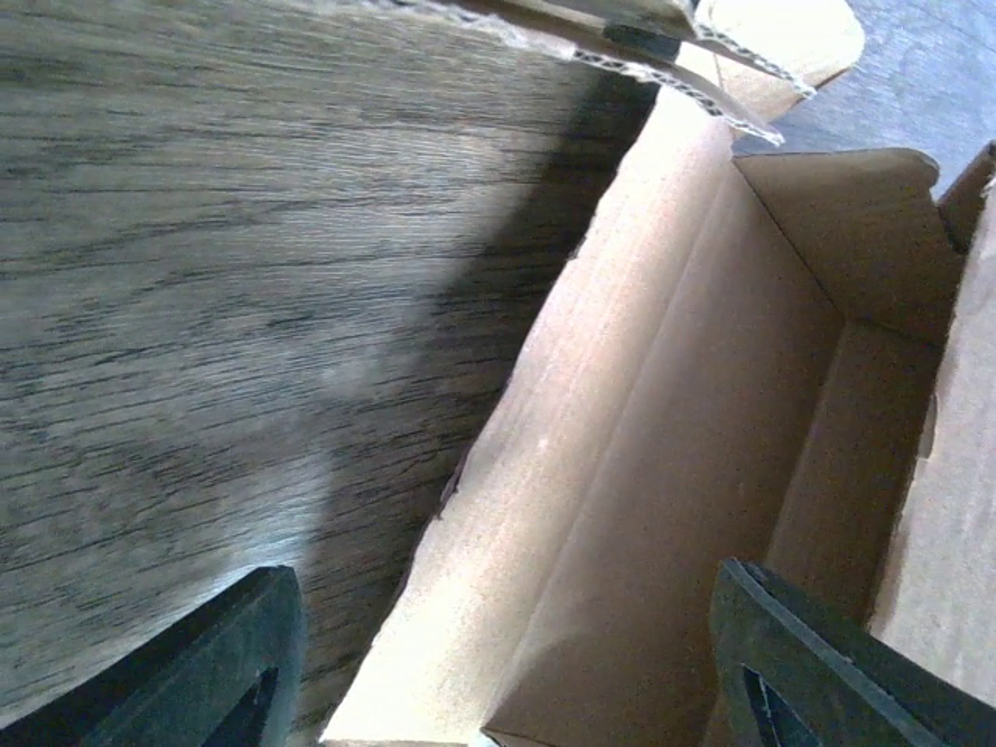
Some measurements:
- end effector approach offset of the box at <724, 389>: 91 mm
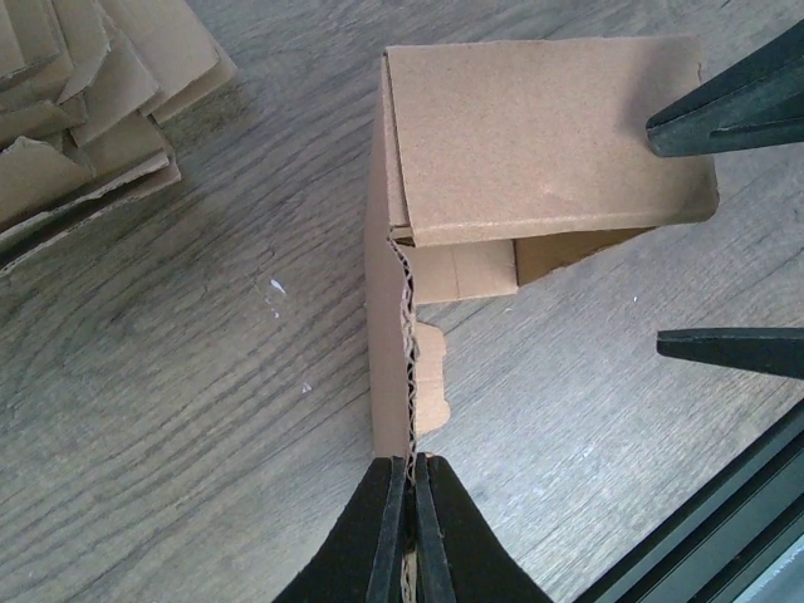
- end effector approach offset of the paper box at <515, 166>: 59 mm
